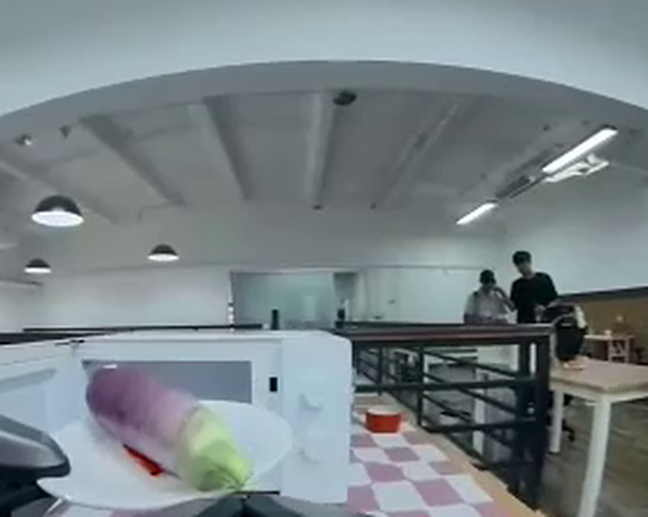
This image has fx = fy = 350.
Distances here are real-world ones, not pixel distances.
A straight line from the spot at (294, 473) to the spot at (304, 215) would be 4.79 m long.
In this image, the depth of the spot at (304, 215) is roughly 5.13 m.
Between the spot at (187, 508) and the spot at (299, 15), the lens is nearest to the spot at (187, 508).
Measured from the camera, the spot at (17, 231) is 4.12 m away.
